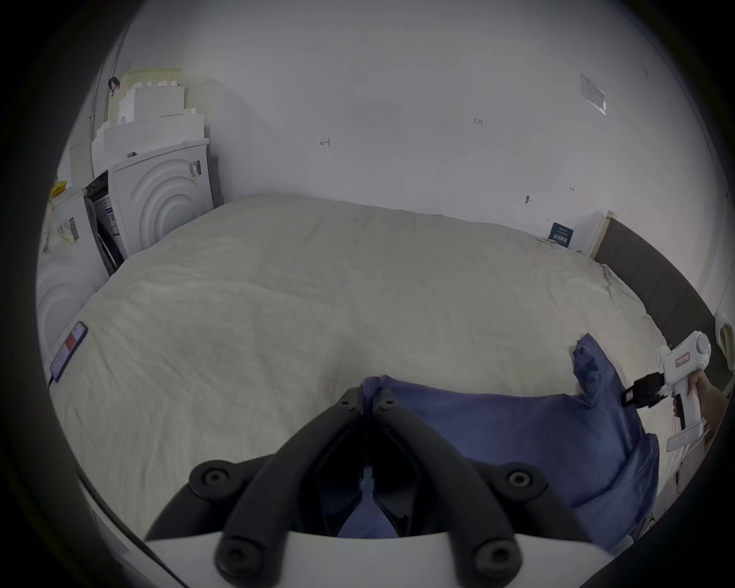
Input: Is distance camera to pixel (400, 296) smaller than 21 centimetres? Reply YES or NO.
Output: NO.
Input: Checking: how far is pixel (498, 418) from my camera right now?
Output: Roughly 18.9 centimetres from the viewpoint.
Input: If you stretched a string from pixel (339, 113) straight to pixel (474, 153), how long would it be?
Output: The distance is about 61.0 centimetres.
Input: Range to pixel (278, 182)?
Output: 92.8 centimetres.
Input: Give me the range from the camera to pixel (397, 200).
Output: Close to 93.1 centimetres.
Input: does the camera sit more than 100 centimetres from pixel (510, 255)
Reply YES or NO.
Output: NO.
